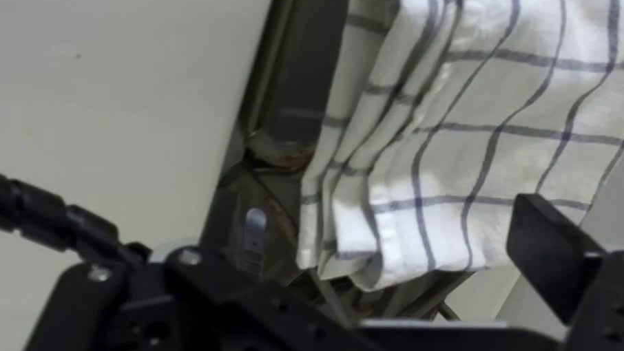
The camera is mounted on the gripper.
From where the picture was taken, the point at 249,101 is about 22 cm away.
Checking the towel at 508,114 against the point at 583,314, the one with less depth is the point at 583,314.
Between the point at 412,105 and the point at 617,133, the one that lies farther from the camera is the point at 617,133.
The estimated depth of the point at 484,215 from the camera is 26 cm.
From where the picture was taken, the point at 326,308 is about 29 cm away.
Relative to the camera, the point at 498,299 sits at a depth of 43 cm.
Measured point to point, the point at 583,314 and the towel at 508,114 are 15 cm apart.
